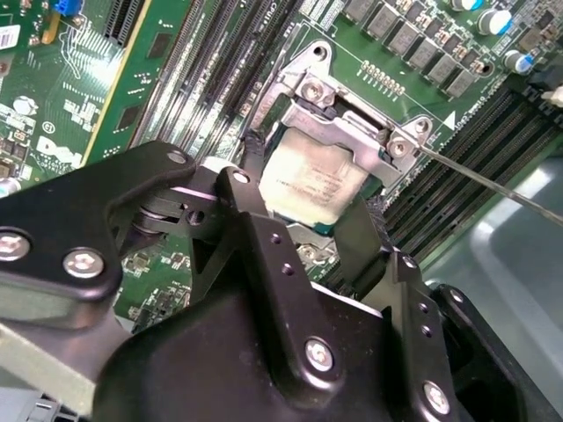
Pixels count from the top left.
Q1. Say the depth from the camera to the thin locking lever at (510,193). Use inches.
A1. 4.3 inches.

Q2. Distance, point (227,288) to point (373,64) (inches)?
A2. About 4.4 inches, straight-line.

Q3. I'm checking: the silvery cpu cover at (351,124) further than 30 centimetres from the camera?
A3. Nope

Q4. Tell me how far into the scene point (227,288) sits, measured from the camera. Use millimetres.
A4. 75 millimetres.

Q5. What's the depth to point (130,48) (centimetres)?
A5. Roughly 10.4 centimetres.

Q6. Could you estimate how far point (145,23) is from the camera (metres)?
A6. Roughly 0.102 metres.

